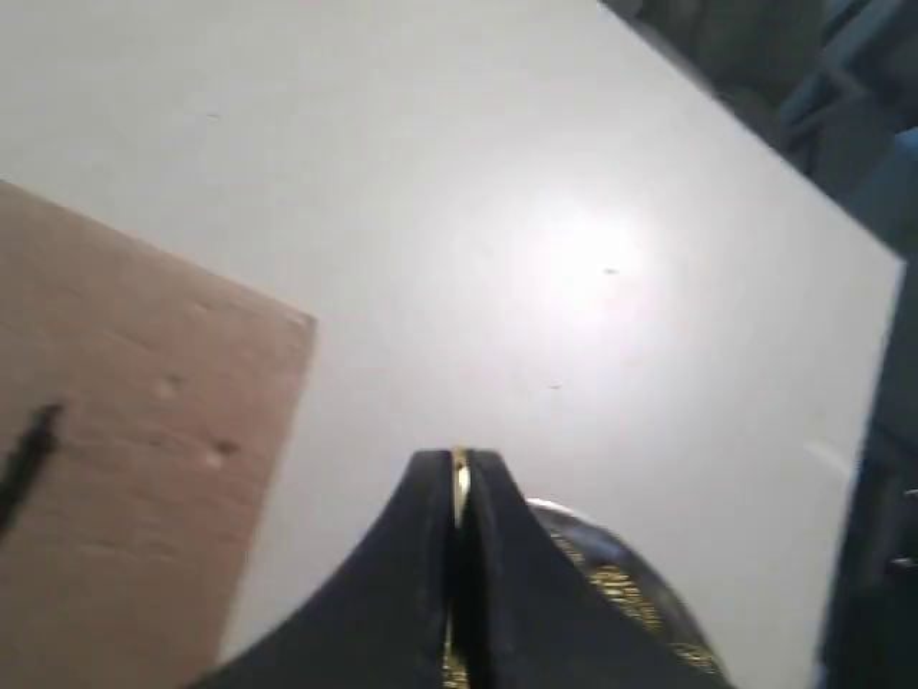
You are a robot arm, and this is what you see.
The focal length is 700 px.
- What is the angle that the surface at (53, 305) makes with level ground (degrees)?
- roughly 1 deg
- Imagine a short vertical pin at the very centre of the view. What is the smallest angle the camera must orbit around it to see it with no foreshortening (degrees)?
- roughly 47 deg
